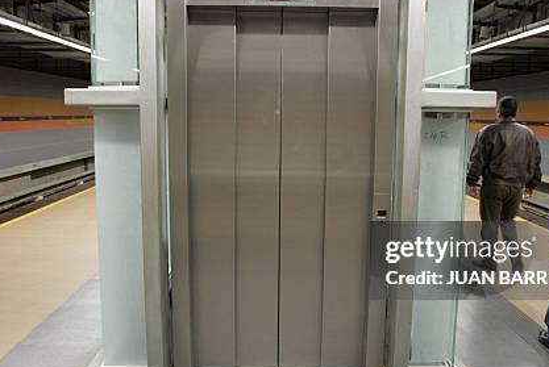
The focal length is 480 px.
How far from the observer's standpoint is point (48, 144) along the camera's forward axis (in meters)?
13.0

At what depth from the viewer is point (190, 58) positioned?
279 centimetres

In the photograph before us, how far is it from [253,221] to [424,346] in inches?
51.8

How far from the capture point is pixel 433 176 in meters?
2.83

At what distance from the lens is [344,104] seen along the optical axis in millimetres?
2794

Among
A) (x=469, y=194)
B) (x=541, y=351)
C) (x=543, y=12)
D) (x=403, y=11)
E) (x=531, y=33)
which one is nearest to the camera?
(x=403, y=11)

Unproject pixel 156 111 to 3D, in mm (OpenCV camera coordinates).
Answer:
(-639, -393, 2634)

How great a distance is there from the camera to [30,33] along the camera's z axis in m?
6.79

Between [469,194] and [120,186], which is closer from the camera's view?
[120,186]

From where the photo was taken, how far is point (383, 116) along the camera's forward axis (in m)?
2.71

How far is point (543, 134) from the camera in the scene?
10636 mm

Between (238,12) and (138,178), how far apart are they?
1128 mm

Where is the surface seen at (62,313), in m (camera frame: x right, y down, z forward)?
(-1.73, 1.07, 4.06)

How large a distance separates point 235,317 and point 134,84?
151 centimetres

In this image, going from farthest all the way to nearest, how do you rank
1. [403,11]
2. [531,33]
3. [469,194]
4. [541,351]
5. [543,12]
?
1. [469,194]
2. [543,12]
3. [531,33]
4. [541,351]
5. [403,11]

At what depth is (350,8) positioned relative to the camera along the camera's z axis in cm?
270

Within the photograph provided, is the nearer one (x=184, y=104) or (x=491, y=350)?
(x=184, y=104)

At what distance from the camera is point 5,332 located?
3742mm

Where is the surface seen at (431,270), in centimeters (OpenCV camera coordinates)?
(93, 51, 281)

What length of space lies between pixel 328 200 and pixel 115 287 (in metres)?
1.39

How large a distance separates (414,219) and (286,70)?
1.13 metres

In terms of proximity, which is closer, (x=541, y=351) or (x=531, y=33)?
(x=541, y=351)

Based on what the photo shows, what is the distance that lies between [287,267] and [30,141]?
10.9 meters
